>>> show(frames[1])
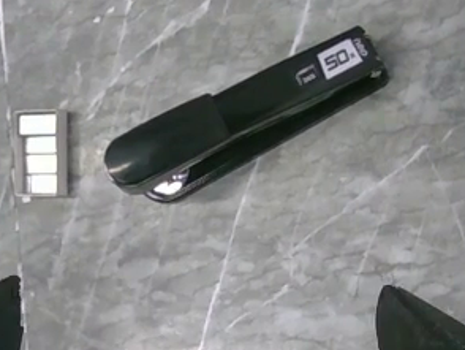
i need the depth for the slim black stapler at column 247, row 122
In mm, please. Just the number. 307
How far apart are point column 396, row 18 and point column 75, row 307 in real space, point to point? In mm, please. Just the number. 255
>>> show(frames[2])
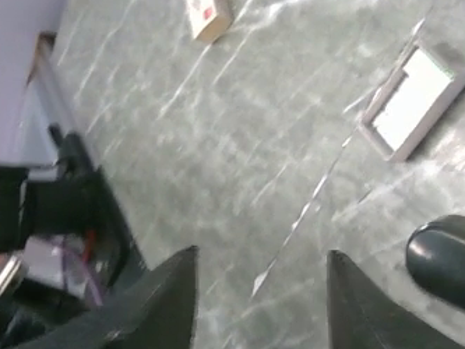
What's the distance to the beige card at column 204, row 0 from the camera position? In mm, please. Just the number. 414
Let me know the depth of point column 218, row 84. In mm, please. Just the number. 425
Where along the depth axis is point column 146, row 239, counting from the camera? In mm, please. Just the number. 517
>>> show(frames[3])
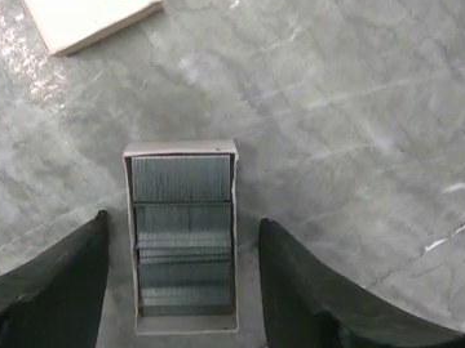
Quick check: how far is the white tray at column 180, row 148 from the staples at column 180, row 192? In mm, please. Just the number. 12
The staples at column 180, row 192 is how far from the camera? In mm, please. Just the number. 133
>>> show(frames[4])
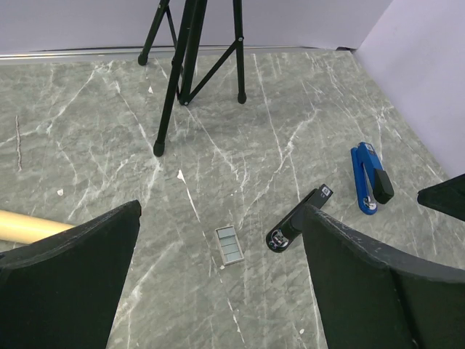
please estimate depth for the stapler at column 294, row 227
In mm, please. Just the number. 397
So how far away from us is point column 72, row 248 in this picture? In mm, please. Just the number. 88
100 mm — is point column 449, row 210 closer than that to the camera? no
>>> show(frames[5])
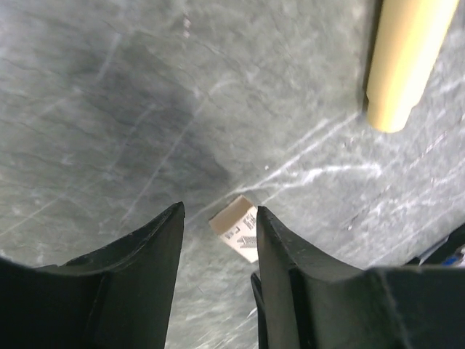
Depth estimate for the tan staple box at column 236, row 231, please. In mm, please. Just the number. 191
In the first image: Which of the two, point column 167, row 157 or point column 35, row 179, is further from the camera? point column 35, row 179
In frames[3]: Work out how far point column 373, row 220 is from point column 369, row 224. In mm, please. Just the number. 2
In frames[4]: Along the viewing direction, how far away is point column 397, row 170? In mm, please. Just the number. 619
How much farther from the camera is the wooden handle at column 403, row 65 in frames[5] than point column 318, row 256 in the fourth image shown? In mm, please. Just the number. 32
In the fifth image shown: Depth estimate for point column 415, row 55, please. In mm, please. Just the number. 147
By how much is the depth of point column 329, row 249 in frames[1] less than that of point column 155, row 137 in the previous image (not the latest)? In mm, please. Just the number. 153
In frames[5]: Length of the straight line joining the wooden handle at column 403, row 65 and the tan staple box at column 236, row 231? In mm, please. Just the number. 138
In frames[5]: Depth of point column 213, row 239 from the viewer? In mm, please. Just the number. 210
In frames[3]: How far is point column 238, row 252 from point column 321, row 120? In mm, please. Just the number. 47
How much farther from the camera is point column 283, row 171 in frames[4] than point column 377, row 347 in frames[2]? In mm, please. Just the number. 453
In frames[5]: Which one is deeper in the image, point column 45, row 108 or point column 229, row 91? point column 229, row 91
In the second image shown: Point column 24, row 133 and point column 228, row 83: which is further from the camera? point column 24, row 133
